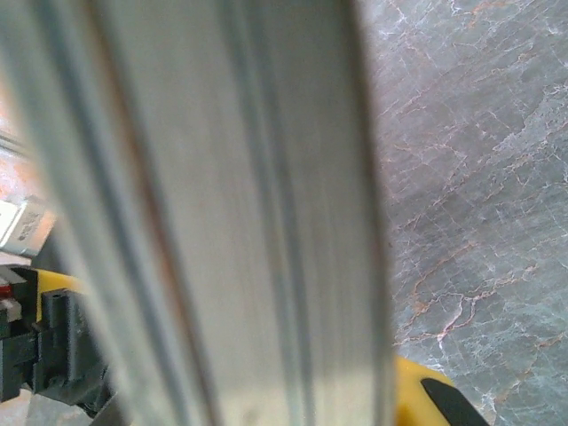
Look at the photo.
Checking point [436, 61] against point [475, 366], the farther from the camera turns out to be point [436, 61].
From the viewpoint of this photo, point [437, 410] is 0.055 meters away.
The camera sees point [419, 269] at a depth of 0.304 meters.
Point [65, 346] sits 0.233 meters from the camera.
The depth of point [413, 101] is 0.362 meters.
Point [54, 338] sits 0.227 meters from the camera.
